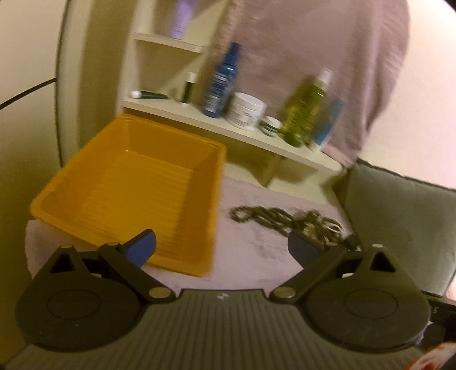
**Question:** Which arrow key, left or right, moves a cursor on this image from the green bottle at column 299, row 122 toward the blue spray bottle at column 221, row 88? Answer in JSON.
**Answer:** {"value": "left"}

**Question:** With the photo rotated by one half turn, is the green bottle at column 299, row 122 to the right or left of the blue spray bottle at column 221, row 88? Answer in JSON.
**Answer:** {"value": "left"}

